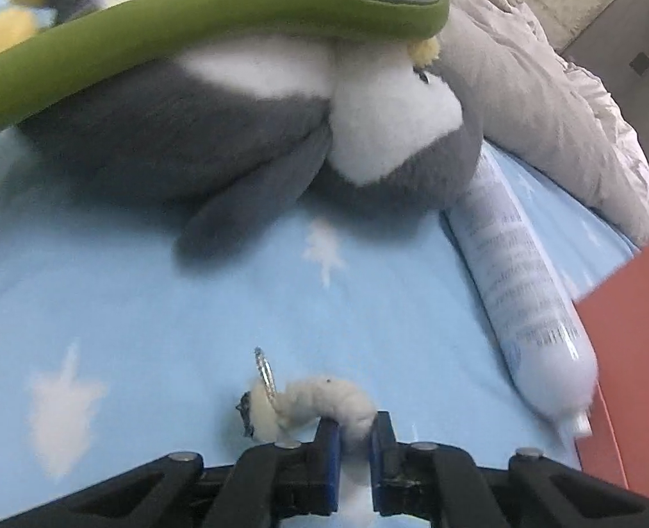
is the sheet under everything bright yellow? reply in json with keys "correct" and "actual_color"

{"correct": false, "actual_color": "light blue"}

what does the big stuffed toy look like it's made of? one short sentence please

it looks like it's made of soft, plush fabric.

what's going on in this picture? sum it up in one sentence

a black gripper is holding a small whitish curved object with a metal ring over a patterned blue sheet, with a grey and white plush toy, a long green object, a white bottle or tube and something reddish around it.

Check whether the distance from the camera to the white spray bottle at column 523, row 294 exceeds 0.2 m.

yes

